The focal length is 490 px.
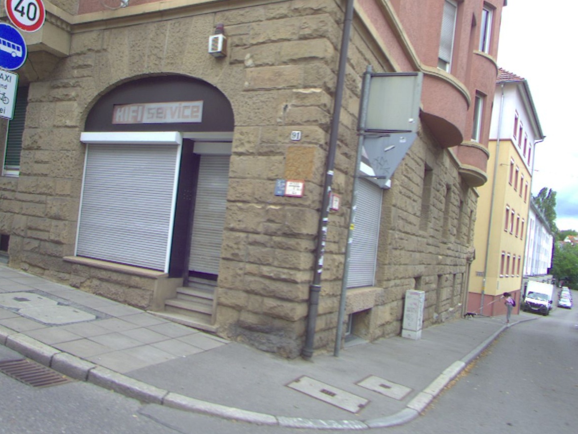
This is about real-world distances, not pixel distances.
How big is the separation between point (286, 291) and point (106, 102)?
4.45m

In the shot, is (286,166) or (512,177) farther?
(512,177)

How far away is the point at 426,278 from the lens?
14.5m

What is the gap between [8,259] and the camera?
8.84m

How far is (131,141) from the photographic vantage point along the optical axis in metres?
7.71

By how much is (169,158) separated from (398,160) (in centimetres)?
340

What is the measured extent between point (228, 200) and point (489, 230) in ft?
91.4

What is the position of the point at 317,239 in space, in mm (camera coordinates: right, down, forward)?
(350, 286, 6472)

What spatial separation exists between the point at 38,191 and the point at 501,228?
96.1 feet

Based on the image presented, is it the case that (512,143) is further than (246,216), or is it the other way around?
(512,143)

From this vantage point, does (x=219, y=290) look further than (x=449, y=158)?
No

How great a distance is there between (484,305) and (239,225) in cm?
2871

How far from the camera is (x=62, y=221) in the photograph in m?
8.13

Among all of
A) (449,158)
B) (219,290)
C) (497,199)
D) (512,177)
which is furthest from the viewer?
(512,177)

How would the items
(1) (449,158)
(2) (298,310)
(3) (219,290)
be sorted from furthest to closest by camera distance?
(1) (449,158), (3) (219,290), (2) (298,310)

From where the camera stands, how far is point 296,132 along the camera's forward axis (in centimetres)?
645

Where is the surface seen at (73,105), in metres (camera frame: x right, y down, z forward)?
(-3.75, -1.88, 8.20)

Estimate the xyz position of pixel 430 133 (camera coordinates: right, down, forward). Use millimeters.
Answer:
(3596, -2065, 13251)

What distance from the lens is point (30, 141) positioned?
8.54 metres

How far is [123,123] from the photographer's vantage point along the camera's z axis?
25.9 feet

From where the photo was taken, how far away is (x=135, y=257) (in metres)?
7.67

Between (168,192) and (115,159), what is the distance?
1266 millimetres

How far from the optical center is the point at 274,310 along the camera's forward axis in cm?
636
